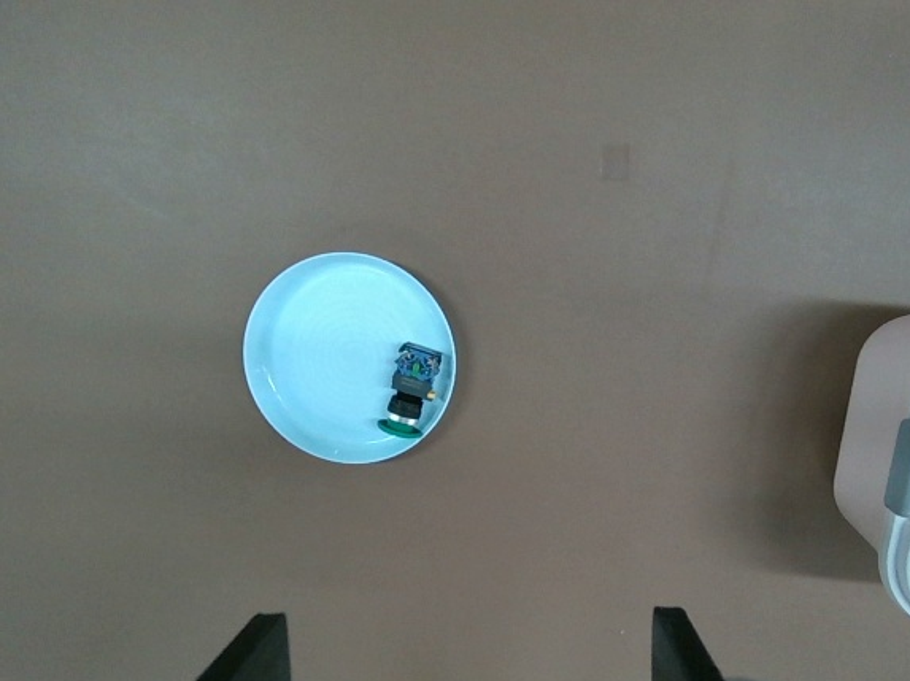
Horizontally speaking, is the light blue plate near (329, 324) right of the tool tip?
No.
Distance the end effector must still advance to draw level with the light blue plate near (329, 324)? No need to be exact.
38 cm.
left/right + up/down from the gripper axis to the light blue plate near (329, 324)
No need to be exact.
Left by 15 cm / up by 8 cm.
